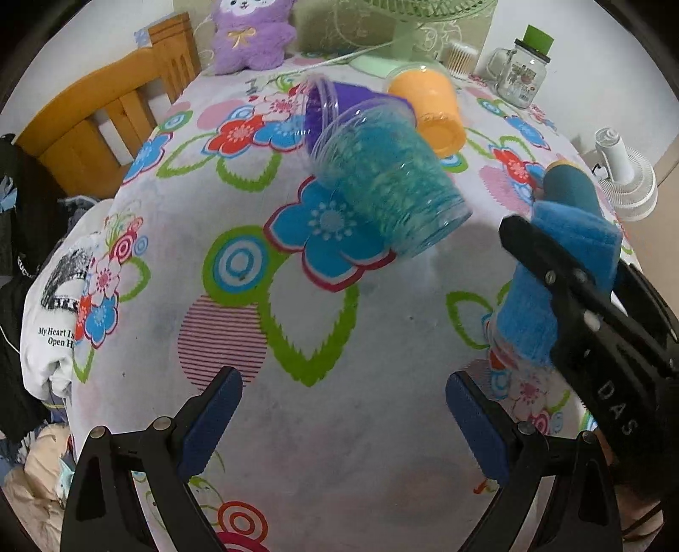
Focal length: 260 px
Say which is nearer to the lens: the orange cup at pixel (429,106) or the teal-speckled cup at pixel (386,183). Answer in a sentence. The teal-speckled cup is nearer the lens.
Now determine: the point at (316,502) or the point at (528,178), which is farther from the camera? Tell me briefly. The point at (528,178).
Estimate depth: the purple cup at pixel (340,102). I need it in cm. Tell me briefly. Maybe 13.0 centimetres.
